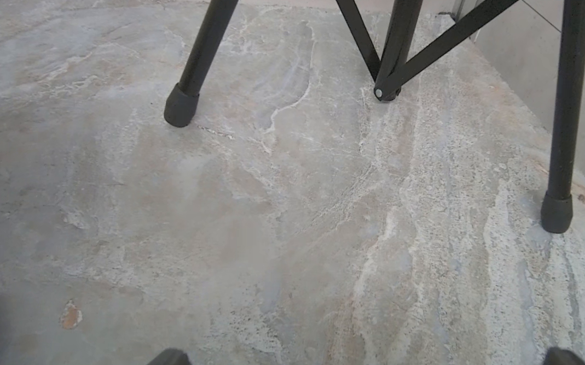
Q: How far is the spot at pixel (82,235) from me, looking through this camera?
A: The depth is 0.219 meters.
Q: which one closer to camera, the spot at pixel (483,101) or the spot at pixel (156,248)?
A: The spot at pixel (156,248) is closest.
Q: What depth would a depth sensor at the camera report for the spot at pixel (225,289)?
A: Maybe 0.199 meters.
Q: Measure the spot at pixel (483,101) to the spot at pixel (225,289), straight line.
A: Around 0.268 meters, point to point.
